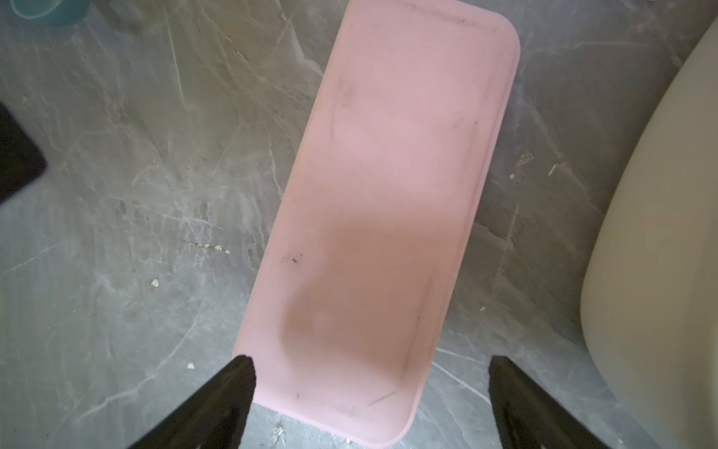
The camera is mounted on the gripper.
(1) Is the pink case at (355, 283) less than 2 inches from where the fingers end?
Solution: yes
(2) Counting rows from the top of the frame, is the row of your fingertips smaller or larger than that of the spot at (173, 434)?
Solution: smaller
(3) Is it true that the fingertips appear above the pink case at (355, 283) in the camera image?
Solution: no
